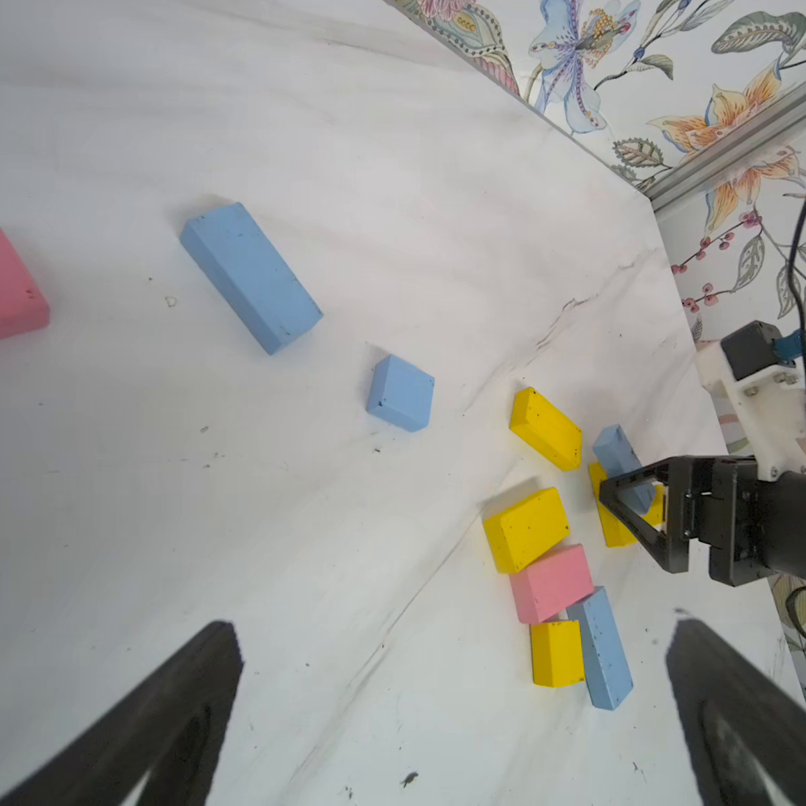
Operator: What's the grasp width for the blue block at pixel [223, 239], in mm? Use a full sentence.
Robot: A grasp on the blue block at pixel [223, 239] requires a jaw opening of about 30 millimeters.
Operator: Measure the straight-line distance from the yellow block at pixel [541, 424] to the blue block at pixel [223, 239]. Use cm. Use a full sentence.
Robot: The distance separating the yellow block at pixel [541, 424] and the blue block at pixel [223, 239] is roughly 21.0 centimeters.
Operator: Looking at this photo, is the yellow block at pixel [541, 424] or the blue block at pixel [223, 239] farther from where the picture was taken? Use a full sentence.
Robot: Of the yellow block at pixel [541, 424] and the blue block at pixel [223, 239], the more remote from the camera is the yellow block.
